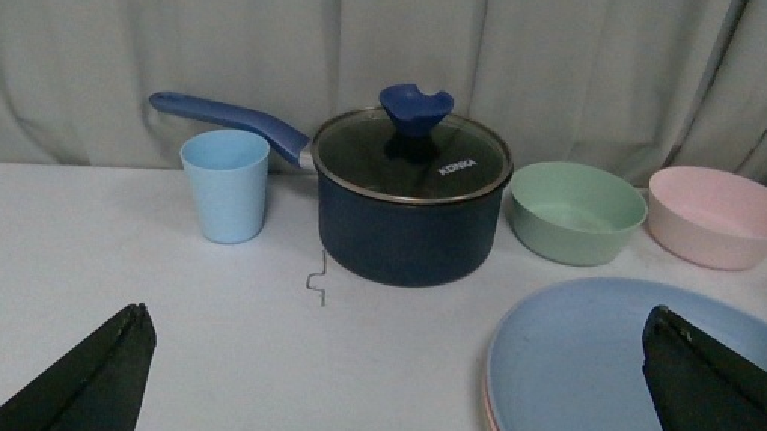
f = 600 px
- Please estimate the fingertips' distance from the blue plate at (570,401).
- 349 millimeters.
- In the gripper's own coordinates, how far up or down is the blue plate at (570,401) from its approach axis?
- Down by 251 millimeters.
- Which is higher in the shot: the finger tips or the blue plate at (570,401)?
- The finger tips.
